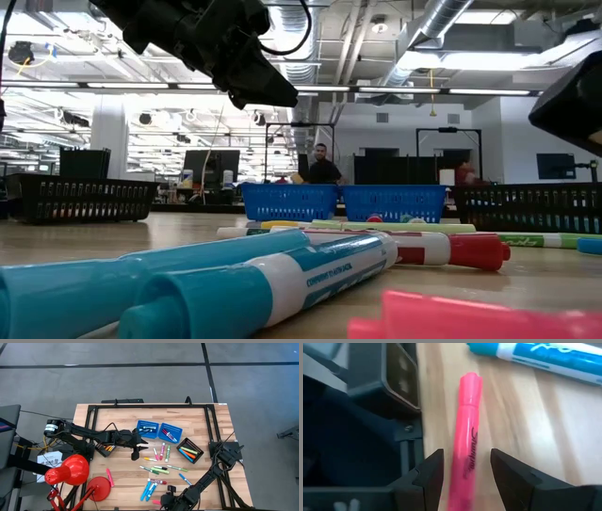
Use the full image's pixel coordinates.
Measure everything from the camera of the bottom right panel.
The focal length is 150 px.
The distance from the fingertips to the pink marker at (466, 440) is 10 mm.
